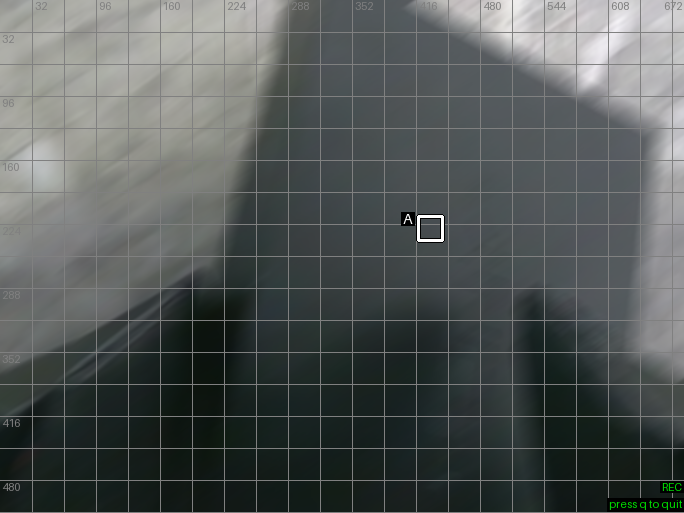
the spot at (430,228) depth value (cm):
15
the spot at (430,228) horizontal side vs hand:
right
